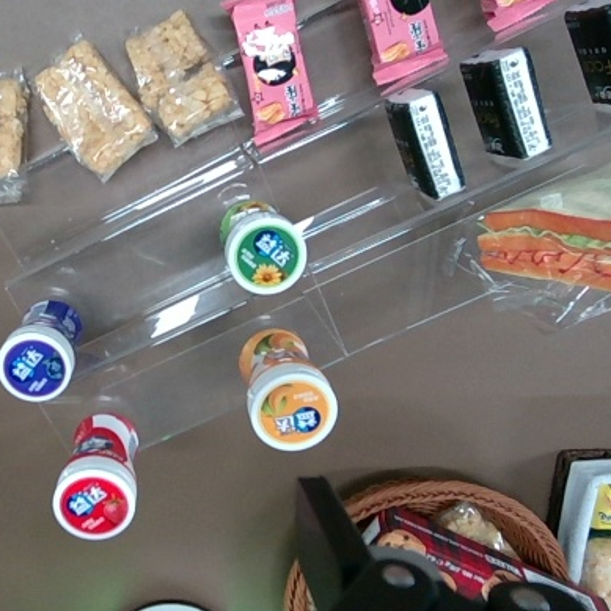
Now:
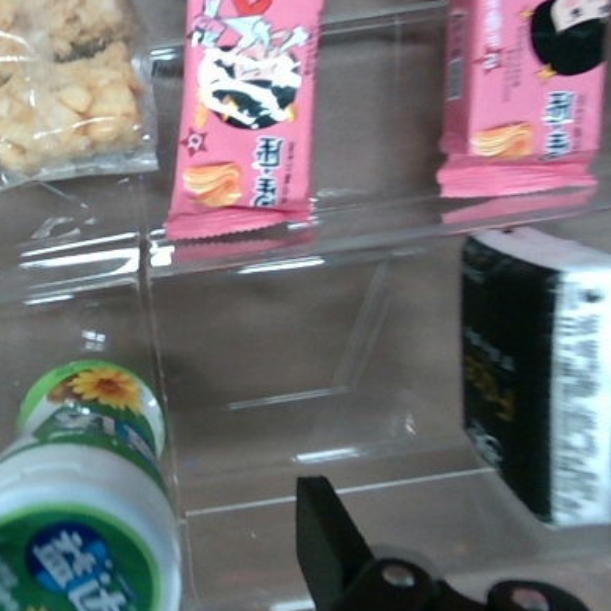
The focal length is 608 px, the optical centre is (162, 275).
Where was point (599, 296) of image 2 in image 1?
[424, 107]
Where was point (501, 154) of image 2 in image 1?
[397, 58]
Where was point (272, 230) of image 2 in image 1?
[303, 125]
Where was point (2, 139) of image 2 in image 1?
[173, 123]
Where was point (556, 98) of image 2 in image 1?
[413, 25]
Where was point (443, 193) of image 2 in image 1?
[378, 83]
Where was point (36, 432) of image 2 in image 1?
[239, 219]
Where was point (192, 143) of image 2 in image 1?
[257, 98]
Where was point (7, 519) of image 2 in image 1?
[245, 236]
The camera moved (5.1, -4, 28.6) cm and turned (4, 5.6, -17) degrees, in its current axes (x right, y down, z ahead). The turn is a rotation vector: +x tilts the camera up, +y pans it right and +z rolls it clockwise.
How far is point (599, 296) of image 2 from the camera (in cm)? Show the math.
Same point in image 1: (424, 107)
Lens distortion: small
Corrected for the turn = (424, 107) rotated by (-4, -5.6, 17) degrees = (383, 228)
Shift in x = 383 - 599 = -216 px
Pixels from centre = 383 - 162 = 221 px
Depth = (focal length * move right - pixels from centre * move ahead) / shift = (608 * 5.1 - 221 * 28.6) / (-216) = (3100.8 - 6320.6) / (-216) = -3219.8 / (-216) = 14.9 cm
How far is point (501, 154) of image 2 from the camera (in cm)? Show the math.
Same point in image 1: (397, 58)
Lens distortion: small
Corrected for the turn = (397, 58) rotated by (-4, -5.6, 17) degrees = (372, 176)
Shift in x = 372 - 501 = -129 px
Pixels from centre = 372 - 162 = 210 px
Depth = (focal length * move right - pixels from centre * move ahead) / shift = (608 * 5.1 - 210 * 28.6) / (-129) = (3100.8 - 6006) / (-129) = -2905.2 / (-129) = 22.5 cm
